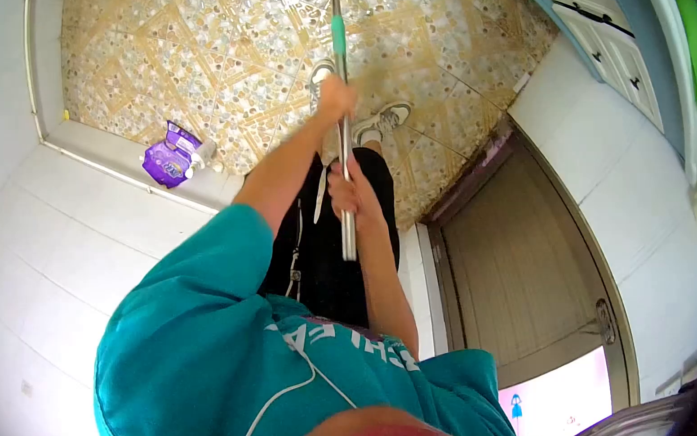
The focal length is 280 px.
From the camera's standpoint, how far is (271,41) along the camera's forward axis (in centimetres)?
82.3

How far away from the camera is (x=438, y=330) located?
1.115 metres

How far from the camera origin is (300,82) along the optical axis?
0.954 metres

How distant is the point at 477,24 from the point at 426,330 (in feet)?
4.130

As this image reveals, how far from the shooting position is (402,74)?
0.943m

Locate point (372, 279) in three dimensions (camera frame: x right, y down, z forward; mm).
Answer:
(41, 102, 451)

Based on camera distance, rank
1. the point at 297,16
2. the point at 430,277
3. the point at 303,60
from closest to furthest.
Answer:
the point at 297,16 → the point at 303,60 → the point at 430,277

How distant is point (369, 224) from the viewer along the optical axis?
1.496ft

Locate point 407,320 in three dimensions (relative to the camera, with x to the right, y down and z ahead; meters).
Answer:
(0.103, 0.175, 0.439)

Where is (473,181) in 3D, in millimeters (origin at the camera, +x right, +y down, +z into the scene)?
(618, -166, 1251)

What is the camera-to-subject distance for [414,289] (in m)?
1.300

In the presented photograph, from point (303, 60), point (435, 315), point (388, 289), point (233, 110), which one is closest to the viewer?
point (388, 289)

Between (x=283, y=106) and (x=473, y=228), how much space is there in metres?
1.012

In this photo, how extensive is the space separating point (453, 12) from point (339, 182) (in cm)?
82.7

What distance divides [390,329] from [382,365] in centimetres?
17.9

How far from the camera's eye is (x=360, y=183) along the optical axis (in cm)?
46.5

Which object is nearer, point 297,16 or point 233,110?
point 297,16

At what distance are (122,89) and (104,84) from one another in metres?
0.129

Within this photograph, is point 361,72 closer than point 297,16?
No

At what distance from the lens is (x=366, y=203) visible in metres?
0.460

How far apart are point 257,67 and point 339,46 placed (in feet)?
1.812

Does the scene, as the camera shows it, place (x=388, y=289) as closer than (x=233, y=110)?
Yes

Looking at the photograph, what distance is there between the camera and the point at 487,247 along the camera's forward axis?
3.669ft
